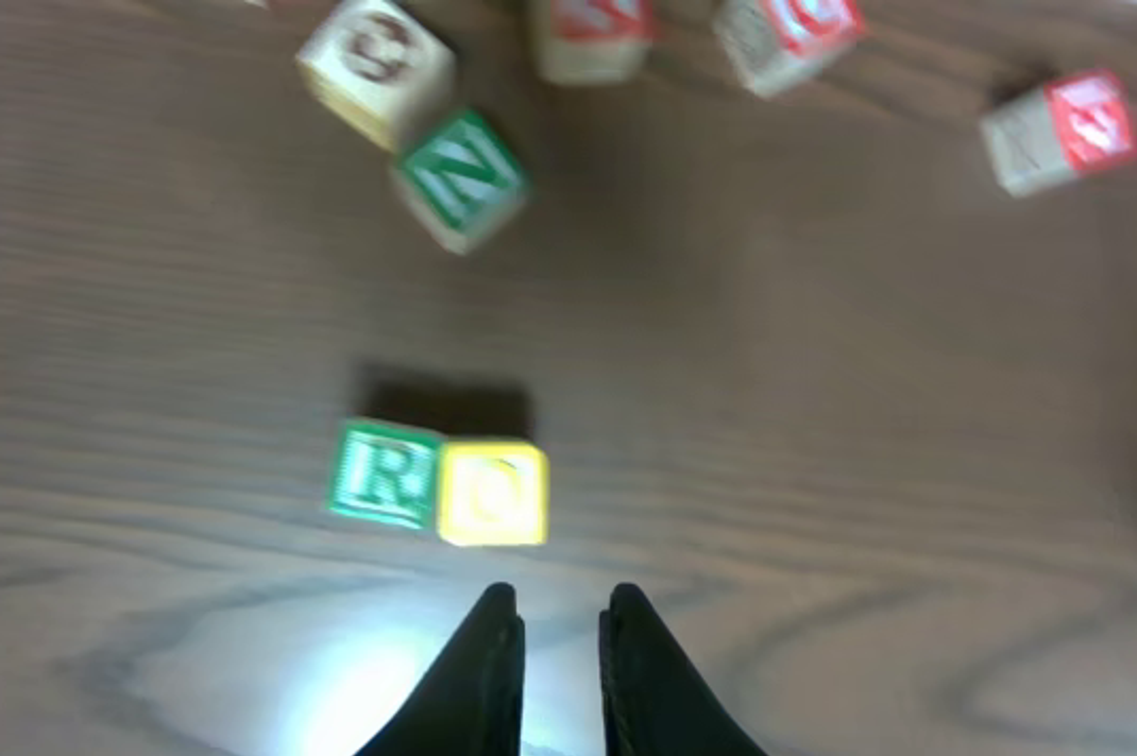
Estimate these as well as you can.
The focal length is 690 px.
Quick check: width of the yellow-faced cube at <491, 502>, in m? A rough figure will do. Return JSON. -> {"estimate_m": 0.03}
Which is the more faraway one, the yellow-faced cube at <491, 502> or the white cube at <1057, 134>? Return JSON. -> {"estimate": "white cube"}
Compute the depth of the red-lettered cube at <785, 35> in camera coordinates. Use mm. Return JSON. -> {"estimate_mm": 226}
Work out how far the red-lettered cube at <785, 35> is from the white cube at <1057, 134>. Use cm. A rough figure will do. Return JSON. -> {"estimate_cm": 11}
